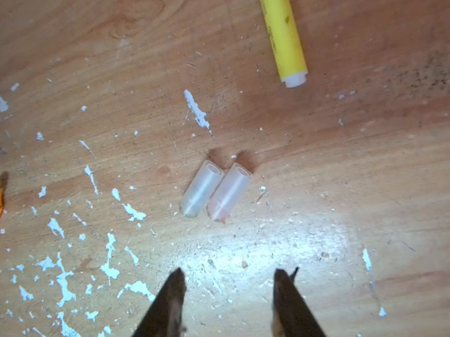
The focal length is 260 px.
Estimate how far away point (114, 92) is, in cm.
18.7
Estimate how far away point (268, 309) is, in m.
0.179
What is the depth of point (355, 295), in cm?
16.3
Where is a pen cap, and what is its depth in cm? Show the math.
Location: (209, 176)
Endpoints: (185, 215), (216, 165)
Size in pixels = √((216 − 185)² + (215 − 165)²) = 59 px
True size ≈ 3.7 cm
Distance = focal length × true size ÷ size in pixels = 260 × 3.7 ÷ 59 = 16.3 cm
